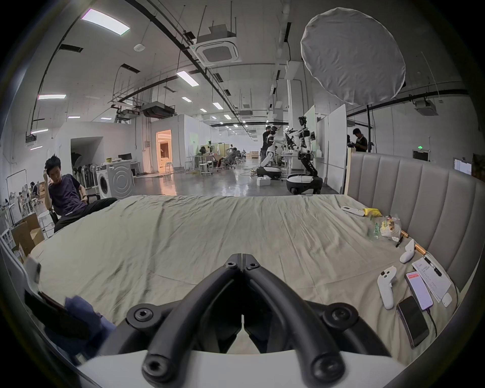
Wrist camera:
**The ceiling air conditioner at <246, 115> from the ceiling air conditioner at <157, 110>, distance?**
Approx. 459.9 centimeters.

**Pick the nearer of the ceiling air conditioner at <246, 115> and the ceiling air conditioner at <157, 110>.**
The ceiling air conditioner at <157, 110>.

